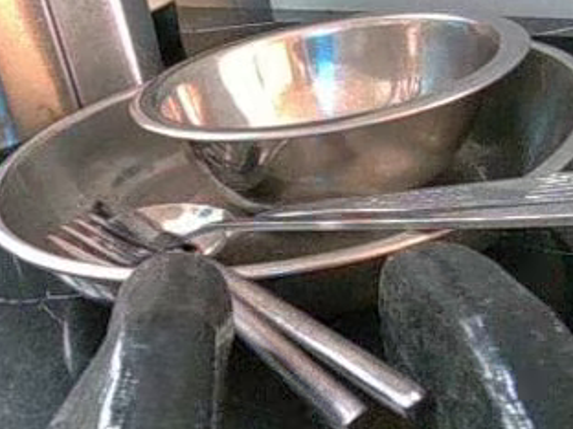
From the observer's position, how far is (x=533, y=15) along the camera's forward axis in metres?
0.451

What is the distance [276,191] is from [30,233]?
0.075 metres

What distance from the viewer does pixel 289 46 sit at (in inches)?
10.51

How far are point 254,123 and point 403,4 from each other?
0.972 feet

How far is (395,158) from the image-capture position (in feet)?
0.642

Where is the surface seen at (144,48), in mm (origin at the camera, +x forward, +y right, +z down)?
(366, -71, -83)

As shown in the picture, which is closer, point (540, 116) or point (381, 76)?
point (540, 116)

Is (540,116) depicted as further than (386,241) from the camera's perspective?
Yes

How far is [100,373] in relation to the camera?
67 mm

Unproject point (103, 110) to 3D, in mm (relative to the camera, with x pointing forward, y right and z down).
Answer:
(285, -72, -41)

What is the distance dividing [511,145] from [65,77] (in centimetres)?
21.0

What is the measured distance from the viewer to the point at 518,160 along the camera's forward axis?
8.32 inches

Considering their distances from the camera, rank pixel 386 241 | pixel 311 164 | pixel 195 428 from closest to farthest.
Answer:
pixel 195 428 < pixel 386 241 < pixel 311 164

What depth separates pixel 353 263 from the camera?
5.96 inches

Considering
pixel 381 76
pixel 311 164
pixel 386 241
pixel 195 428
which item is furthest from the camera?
pixel 381 76

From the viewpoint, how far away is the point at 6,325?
217mm

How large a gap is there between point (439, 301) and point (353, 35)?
193mm

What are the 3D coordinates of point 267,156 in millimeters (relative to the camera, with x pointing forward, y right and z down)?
(199, -6, -15)

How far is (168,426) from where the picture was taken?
0.060m

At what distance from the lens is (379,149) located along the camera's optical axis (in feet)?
0.628

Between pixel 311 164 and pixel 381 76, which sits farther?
pixel 381 76

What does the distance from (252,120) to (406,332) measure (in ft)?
0.582
